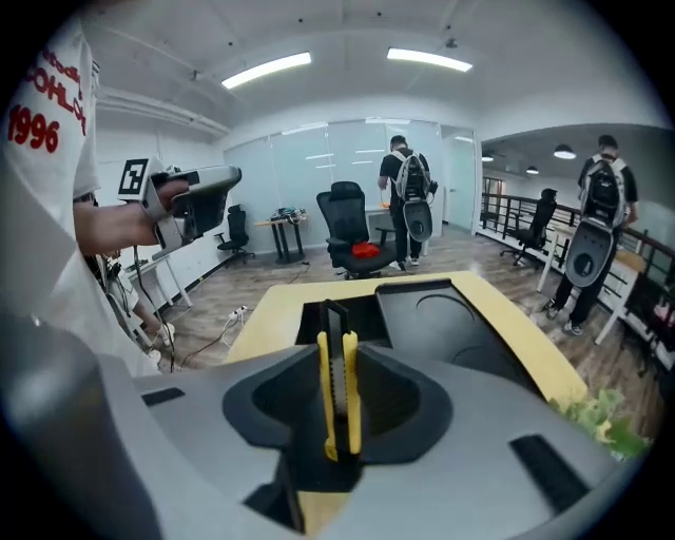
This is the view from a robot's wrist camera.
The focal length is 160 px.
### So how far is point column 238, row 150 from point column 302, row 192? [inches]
About 64.6 inches.

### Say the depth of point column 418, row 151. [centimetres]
About 229.1 centimetres.

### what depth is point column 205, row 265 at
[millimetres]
About 2457 millimetres.

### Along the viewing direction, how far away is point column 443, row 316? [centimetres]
About 18.1 centimetres.

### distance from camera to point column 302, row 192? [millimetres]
About 2754 millimetres.

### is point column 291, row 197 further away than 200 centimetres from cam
Yes.

